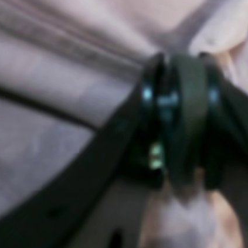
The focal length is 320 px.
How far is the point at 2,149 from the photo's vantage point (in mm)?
121

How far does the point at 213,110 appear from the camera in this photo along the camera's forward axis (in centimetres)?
8.8

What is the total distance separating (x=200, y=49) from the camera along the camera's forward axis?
106 mm

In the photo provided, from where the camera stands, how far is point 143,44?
4.30 inches

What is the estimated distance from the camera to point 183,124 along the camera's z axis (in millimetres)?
91

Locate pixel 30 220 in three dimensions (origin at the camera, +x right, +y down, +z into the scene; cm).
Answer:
(-1.5, 1.6, 6.2)

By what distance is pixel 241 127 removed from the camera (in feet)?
0.254

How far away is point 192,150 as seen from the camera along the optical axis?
0.095 m

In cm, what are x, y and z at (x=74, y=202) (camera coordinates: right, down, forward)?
(-0.9, 1.5, 6.4)

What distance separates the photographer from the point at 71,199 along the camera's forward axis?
0.214 feet

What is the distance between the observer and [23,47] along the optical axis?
0.110 meters
